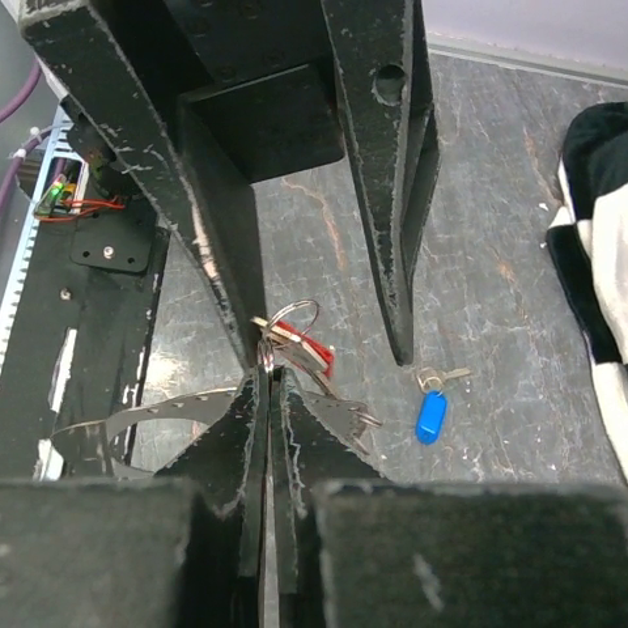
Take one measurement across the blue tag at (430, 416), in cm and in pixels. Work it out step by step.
Real size ≈ 4.8 cm
Edges: (423, 442), (439, 391)
Size in the image = √((439 − 423)² + (442 − 391)²) = 53 px
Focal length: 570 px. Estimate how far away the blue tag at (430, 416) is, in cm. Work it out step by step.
Distance from the camera = focal length × real size / size in the image = 570 × 4.8 / 53 = 51.6 cm
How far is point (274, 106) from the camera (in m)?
0.17
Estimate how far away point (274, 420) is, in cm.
10.8
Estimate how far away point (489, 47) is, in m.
0.70
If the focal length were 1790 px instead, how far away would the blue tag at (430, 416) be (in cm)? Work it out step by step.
Distance from the camera = focal length × real size / size in the image = 1790 × 4.8 / 53 = 162.1 cm
